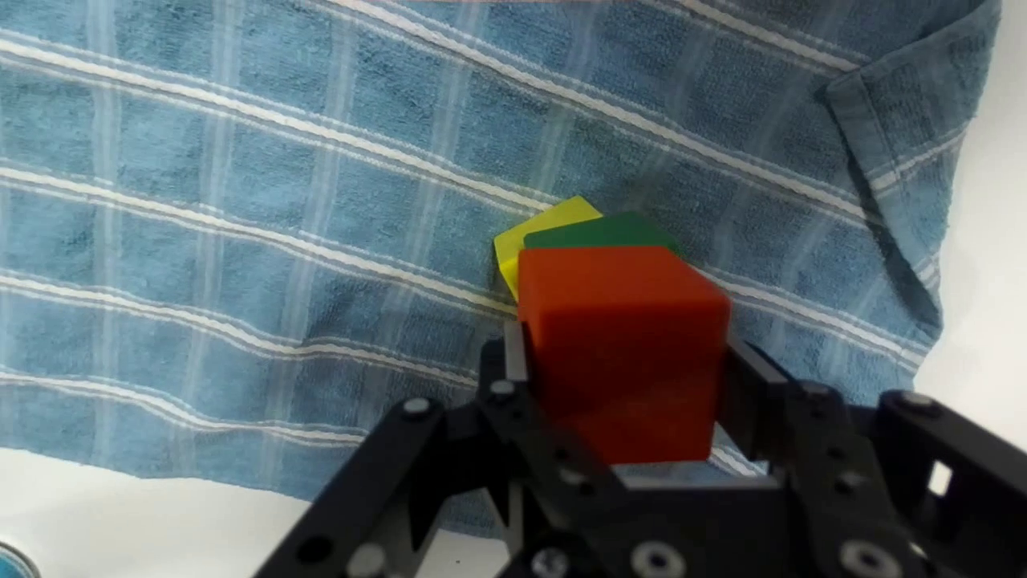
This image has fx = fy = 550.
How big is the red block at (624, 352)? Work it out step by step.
Real size ≈ 6.8 cm
Edge pixels: (622, 246), (627, 462)
Apparent size = sqrt((627 - 622)^2 + (462 - 246)^2) = 216 px
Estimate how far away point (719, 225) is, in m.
0.272
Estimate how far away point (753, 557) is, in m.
0.078
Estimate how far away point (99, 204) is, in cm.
26.5
